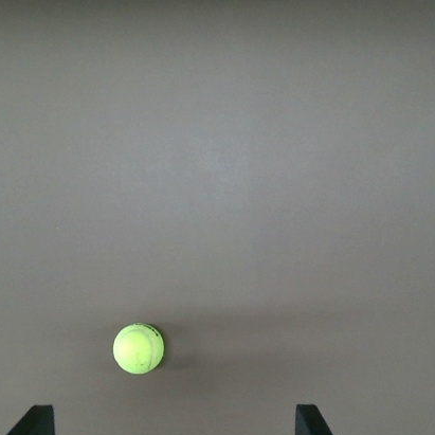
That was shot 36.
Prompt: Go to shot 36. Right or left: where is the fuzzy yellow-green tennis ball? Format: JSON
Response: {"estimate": "left"}

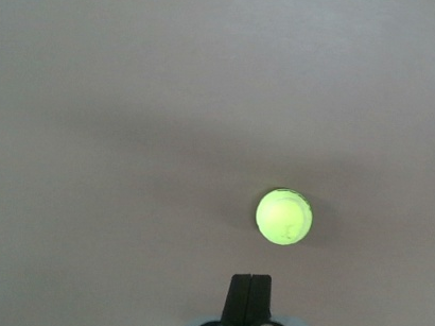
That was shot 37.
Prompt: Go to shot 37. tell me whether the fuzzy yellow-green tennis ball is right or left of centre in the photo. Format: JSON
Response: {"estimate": "right"}

